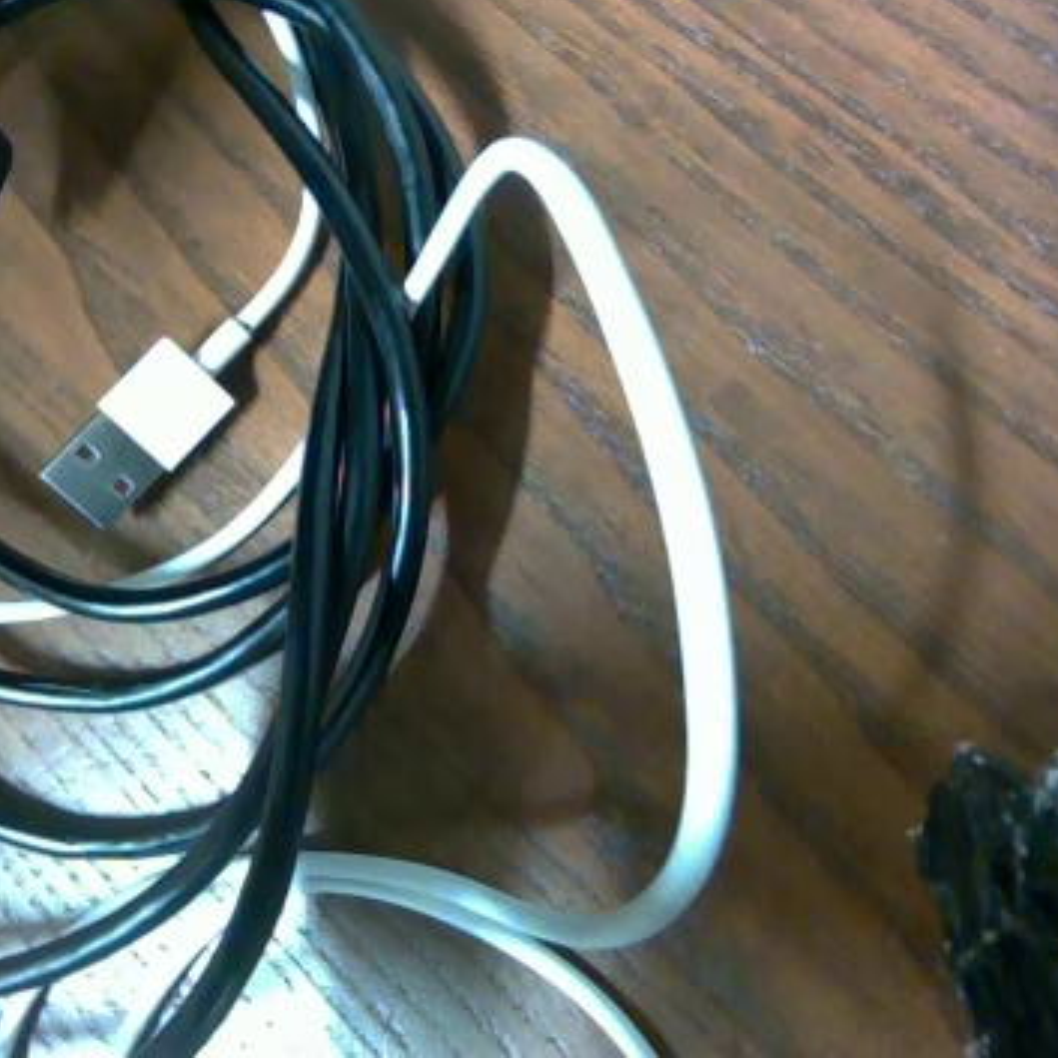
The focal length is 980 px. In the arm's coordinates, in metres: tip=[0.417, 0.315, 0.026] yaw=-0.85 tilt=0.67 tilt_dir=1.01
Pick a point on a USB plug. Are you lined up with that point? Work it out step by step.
USB plug: pixel (169, 403)
Where the gripper would land if lowered vertically: (467, 839)
Gap right in the picture ≈ -0.042 m
Gap up in the picture ≈ 0.058 m
Picture right, in the arm's axes = (cos(yaw), sin(yaw)) = (cos(-0.85), sin(-0.85)) = (0.660, -0.751)
Picture up, in the arm's axes = (-sin(yaw), cos(yaw)) = (0.751, 0.660)
Move = gap right × picture right + gap up × picture up = -0.042 × (0.660, -0.751) + 0.058 × (0.751, 0.660) = (0.016, 0.070) m
Target = tip + move = (0.417, 0.315) + (0.016, 0.070) = (0.433, 0.385) m
Length of the move = √(0.016² + 0.070²) = 0.072 m
Lined up (within 0.02 m)? 0.072 ≥ 0.02, so no
